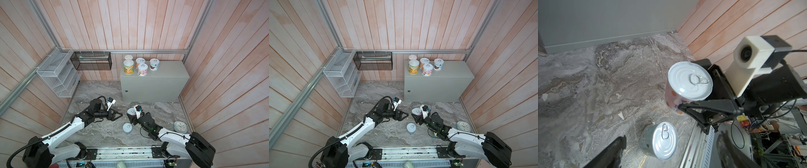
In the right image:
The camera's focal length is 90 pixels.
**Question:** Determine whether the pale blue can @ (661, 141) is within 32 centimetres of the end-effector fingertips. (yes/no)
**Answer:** yes

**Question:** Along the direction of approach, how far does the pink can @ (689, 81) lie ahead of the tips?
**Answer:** Approx. 7.8 centimetres.

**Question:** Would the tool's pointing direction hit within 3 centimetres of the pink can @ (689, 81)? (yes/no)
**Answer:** no

